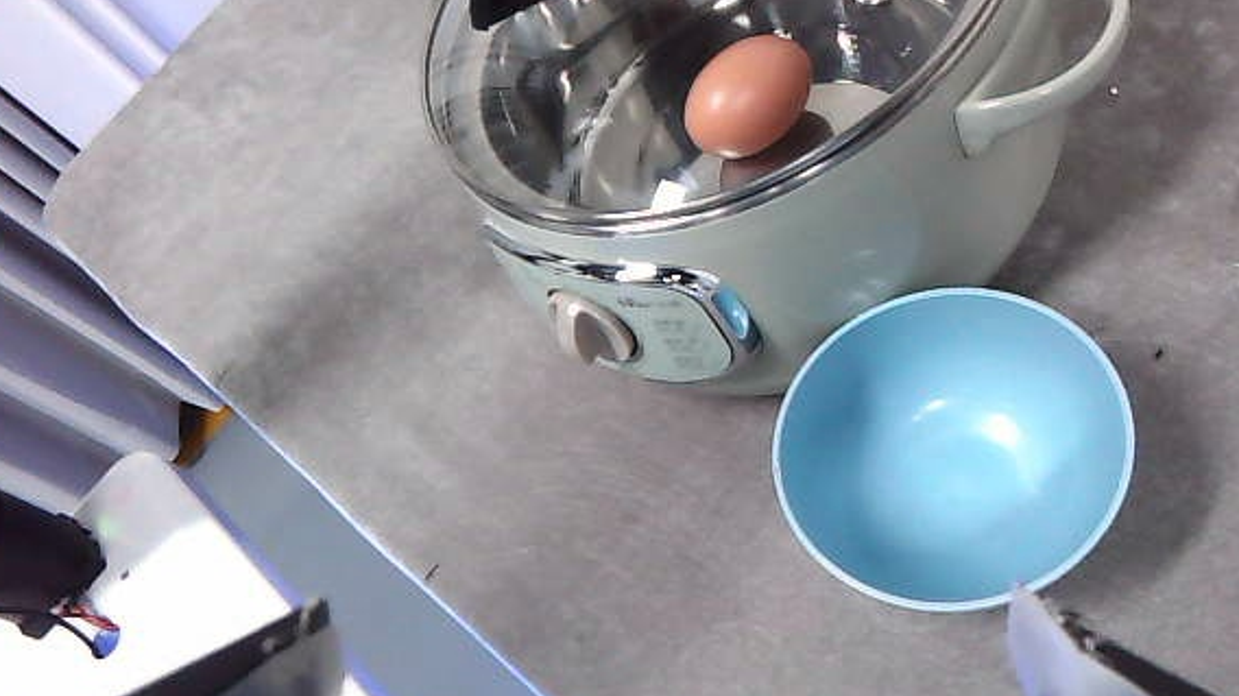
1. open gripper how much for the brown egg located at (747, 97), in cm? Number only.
5.7
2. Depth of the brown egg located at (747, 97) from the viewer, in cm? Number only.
40.5
